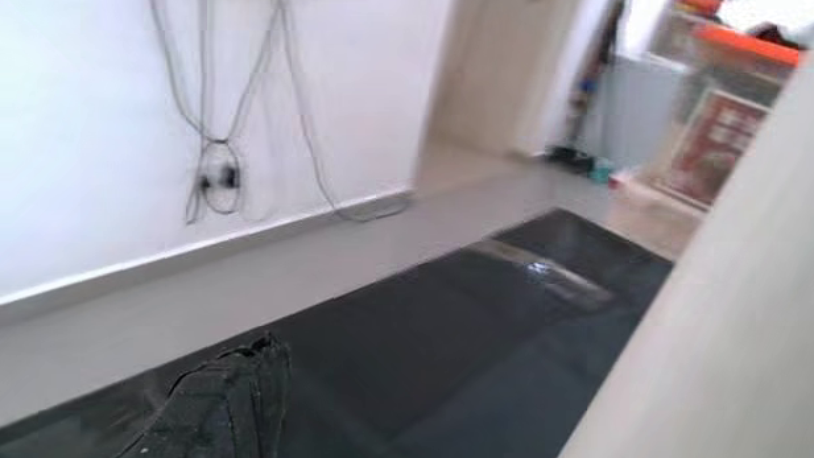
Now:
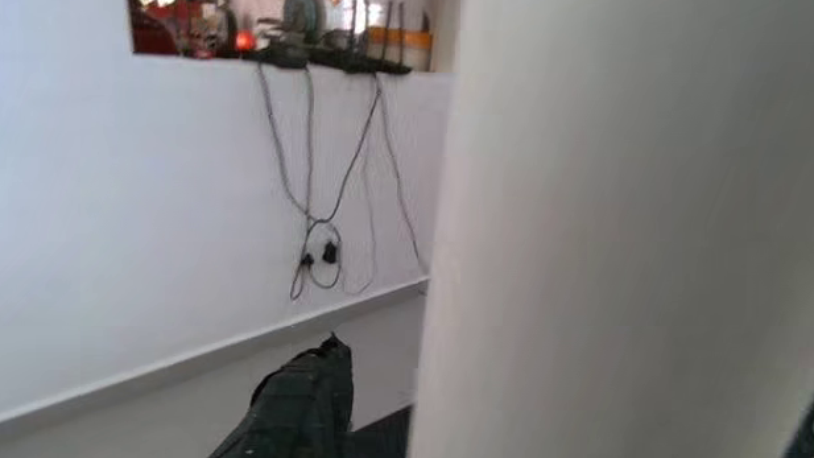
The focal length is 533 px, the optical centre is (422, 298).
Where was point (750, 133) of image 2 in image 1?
out of view
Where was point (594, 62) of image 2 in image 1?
out of view
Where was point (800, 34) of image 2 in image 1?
out of view
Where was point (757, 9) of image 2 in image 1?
out of view
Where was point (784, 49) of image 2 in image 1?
out of view
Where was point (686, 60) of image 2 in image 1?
out of view
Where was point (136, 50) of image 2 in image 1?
out of view
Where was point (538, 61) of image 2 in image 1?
out of view
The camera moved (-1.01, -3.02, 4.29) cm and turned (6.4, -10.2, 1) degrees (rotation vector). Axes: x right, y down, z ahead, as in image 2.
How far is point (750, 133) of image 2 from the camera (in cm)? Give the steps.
Match in image 1: out of view, so can't triangulate
Estimated depth ≈ 4.3 cm
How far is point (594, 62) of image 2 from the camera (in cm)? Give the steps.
Match in image 1: out of view, so can't triangulate
Estimated depth ≈ 4.4 cm
